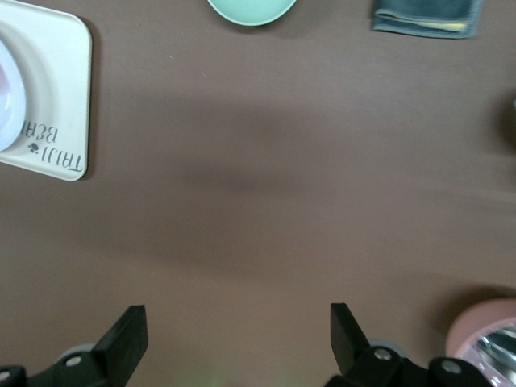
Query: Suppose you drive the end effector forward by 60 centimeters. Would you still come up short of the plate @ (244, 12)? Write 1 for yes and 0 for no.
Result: 0
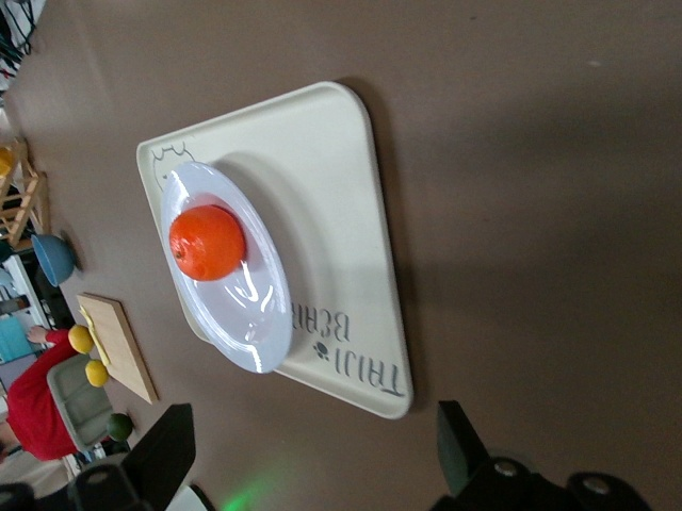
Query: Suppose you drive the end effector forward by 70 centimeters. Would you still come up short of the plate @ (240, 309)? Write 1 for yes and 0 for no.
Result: 0
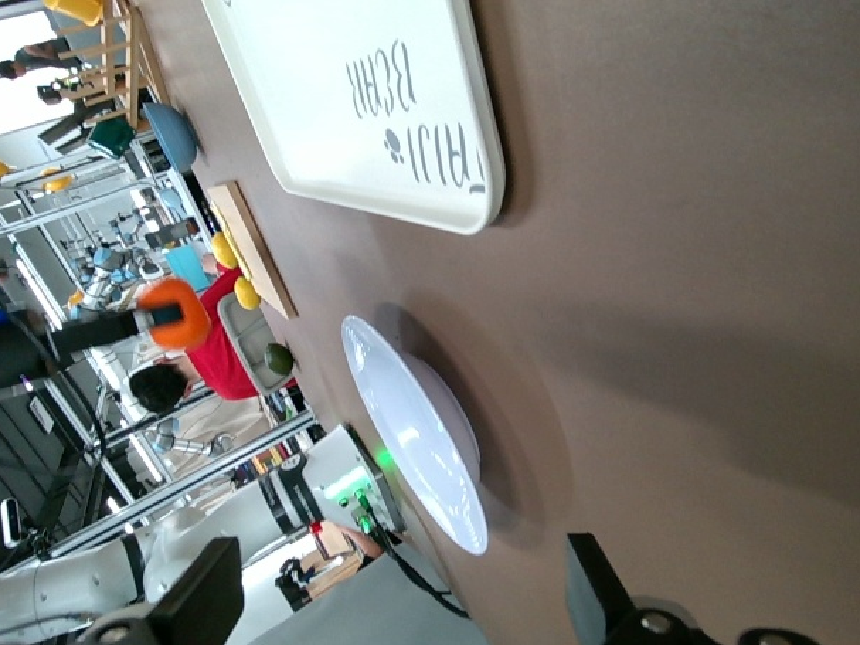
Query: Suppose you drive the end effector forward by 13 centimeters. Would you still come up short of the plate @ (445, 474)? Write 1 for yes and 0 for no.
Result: 1
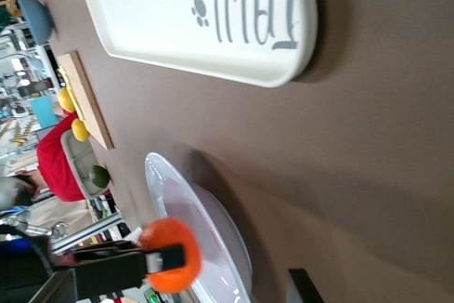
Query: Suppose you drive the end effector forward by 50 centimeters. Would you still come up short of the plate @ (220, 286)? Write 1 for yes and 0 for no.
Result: 0
